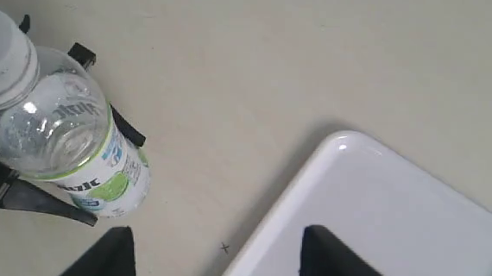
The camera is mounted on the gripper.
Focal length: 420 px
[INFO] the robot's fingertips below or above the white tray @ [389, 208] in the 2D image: below
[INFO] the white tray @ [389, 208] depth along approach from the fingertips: 237 mm
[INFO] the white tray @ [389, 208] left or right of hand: right
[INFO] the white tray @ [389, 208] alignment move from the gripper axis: 159 mm right, then 119 mm down
